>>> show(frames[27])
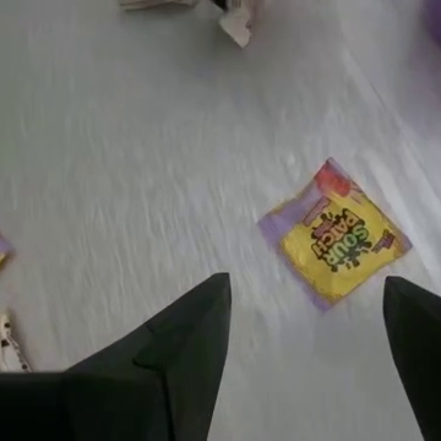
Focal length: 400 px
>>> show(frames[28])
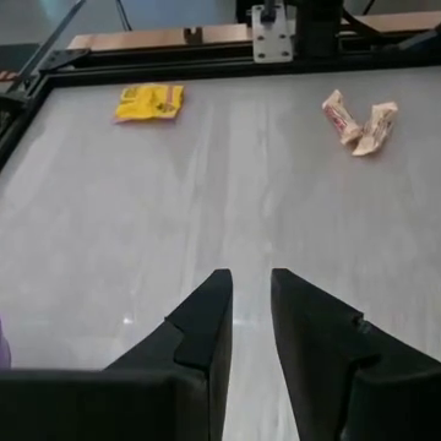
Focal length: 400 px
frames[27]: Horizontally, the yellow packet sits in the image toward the right.
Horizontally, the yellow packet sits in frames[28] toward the left.
